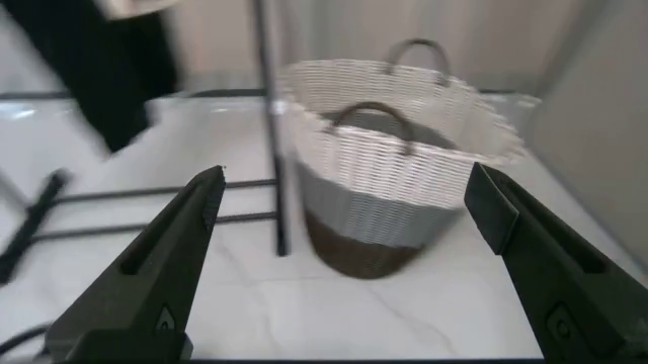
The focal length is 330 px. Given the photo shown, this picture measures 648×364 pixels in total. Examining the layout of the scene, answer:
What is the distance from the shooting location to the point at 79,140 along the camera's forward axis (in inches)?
49.18

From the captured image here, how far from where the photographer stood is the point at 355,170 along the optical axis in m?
0.628

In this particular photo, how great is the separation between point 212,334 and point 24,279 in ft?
1.732

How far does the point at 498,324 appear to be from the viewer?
31.77 inches

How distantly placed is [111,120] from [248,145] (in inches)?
23.39

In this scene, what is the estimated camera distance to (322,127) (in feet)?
1.953

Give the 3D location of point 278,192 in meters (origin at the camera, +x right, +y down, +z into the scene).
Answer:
(-0.138, 0.034, 1.021)

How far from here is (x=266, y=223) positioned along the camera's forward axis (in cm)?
100.3

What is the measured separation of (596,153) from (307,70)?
972 millimetres

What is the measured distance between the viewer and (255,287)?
2.801 ft

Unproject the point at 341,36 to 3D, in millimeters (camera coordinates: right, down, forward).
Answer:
(76, -607, 1374)

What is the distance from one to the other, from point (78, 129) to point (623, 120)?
1908 millimetres

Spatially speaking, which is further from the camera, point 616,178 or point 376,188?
point 616,178

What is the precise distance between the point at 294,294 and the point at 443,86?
632mm

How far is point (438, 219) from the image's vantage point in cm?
69.4

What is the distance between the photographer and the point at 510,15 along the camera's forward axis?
1362 millimetres

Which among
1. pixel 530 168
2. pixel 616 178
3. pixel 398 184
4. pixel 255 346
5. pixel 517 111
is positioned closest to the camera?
pixel 398 184

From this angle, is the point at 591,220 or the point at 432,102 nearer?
the point at 432,102

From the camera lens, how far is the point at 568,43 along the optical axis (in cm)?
136.6

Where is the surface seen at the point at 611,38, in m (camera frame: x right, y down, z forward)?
(0.899, -0.447, 1.018)

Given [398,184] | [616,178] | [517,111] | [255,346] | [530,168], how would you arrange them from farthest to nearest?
[517,111] > [530,168] > [616,178] > [255,346] > [398,184]

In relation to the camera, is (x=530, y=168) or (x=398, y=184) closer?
(x=398, y=184)

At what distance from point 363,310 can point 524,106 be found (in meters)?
1.313
